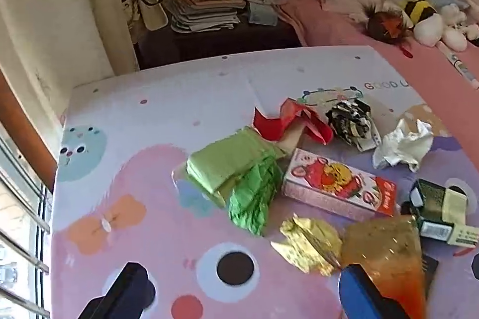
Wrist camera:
### Which direction, left or right, would you tug the pink carton seen at [319, 181] to get it farther from the middle of the image?
right

### Were the pink carton seen at [319, 181] exchanged with an item placed at the very middle of the picture, in which direction, left or right, would the item be carried?
right

